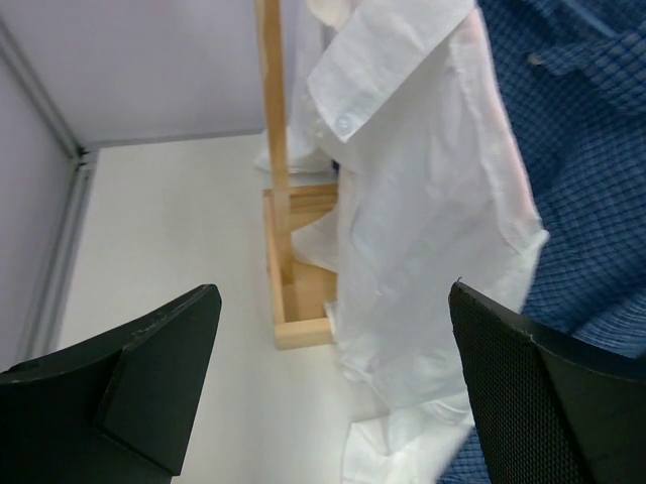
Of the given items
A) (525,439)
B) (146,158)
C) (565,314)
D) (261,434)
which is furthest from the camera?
(146,158)

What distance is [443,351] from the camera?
0.851 feet

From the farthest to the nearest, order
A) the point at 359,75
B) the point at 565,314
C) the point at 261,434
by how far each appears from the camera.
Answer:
the point at 261,434
the point at 565,314
the point at 359,75

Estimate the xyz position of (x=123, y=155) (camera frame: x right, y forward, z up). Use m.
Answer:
(-0.368, 0.705, 0.157)

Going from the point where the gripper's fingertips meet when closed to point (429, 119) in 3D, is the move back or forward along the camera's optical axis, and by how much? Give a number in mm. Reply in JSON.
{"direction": "forward", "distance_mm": 62}

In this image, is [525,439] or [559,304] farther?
[559,304]

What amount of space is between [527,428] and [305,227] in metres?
0.53

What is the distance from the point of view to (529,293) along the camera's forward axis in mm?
403

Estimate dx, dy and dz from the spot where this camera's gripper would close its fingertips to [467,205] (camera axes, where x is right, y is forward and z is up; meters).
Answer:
(0.065, 0.037, 0.037)

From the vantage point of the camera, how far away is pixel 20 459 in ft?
0.20

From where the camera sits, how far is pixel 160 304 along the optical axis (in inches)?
21.25

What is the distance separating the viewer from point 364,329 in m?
0.39

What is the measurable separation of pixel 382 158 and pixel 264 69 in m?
0.11

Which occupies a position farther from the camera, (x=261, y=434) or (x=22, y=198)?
(x=22, y=198)

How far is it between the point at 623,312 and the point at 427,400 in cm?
17.5

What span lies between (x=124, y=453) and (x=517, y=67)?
39.5cm

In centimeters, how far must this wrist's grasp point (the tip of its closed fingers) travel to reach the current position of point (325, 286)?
41.4

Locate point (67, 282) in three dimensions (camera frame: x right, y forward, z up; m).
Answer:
(-0.373, 0.557, -0.057)

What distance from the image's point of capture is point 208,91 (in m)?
0.69

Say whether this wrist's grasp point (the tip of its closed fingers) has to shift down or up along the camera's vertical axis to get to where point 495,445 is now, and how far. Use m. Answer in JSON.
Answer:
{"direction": "down", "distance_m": 0.036}

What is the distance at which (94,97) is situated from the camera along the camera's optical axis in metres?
0.66

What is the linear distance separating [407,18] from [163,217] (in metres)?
0.54

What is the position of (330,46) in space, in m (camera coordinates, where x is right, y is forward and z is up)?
(0.001, 0.216, 0.108)

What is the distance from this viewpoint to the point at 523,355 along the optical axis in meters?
0.09

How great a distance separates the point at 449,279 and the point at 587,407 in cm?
16.2

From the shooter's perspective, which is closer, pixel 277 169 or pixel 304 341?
pixel 277 169

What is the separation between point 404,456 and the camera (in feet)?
1.45
